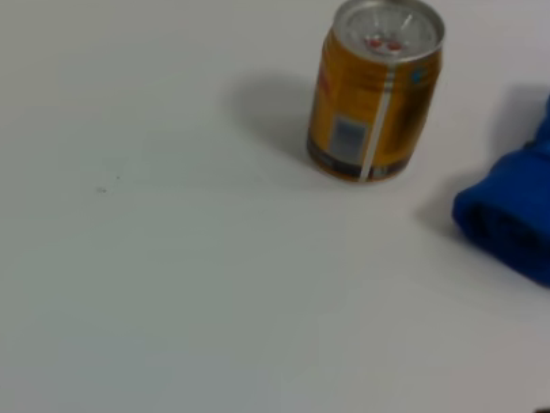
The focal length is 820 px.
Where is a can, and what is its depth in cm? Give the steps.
Pixel: (375, 86)
Endpoints: (318, 76), (432, 96)
Span in the image = √((432 - 318)² + (96 - 76)²) = 116 px
True span ≈ 6.4 cm
Depth = focal length · true span / span in the image = 820 · 6.4 / 116 = 45.2 cm
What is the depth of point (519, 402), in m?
0.410
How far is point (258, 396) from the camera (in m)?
0.410
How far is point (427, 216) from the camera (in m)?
0.490
